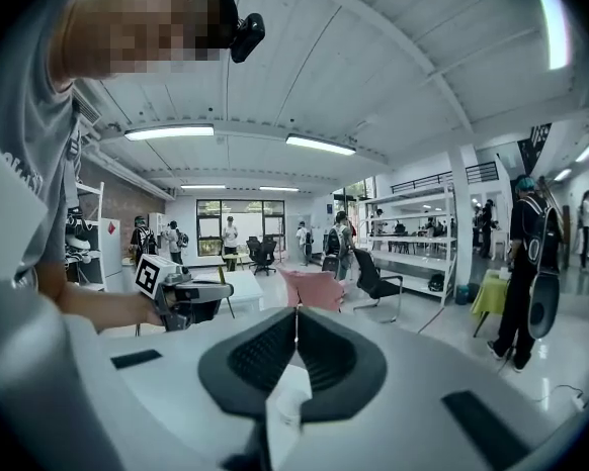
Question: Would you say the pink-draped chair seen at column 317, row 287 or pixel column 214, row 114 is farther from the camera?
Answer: pixel column 214, row 114

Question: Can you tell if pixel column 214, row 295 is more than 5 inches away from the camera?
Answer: yes

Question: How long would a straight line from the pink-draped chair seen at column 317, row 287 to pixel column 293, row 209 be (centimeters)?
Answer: 358.2 centimeters

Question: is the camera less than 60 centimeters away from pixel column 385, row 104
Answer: no

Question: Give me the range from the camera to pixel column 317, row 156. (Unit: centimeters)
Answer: 308.5 centimeters

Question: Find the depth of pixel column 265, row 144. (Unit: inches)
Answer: 100.1 inches

